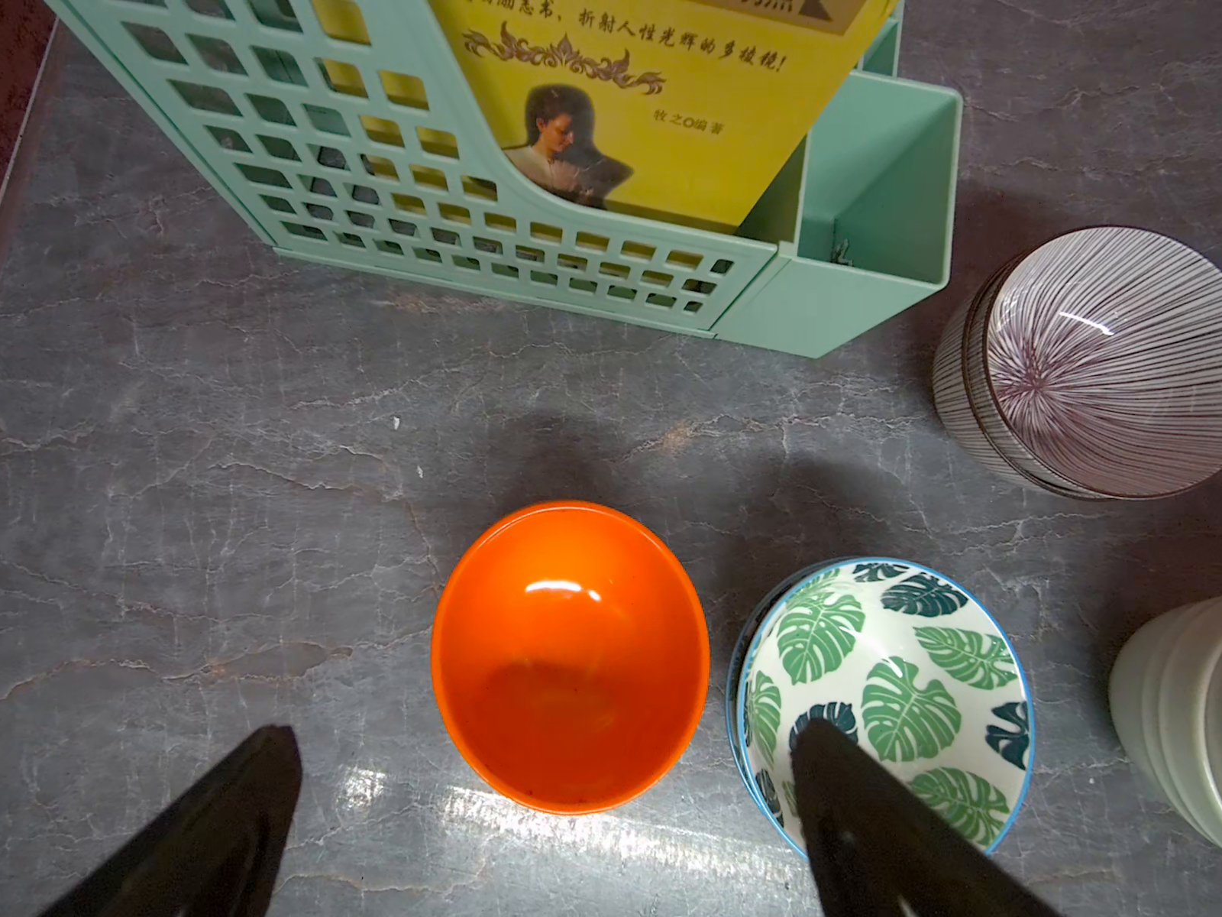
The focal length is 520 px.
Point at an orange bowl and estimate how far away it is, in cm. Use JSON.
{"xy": [571, 654], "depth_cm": 24.7}
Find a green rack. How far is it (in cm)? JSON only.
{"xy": [398, 192], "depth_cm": 22.5}
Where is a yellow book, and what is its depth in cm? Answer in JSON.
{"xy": [652, 106], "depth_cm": 17.3}
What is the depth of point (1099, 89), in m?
0.317
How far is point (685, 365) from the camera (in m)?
0.292
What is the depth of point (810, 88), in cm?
15.4
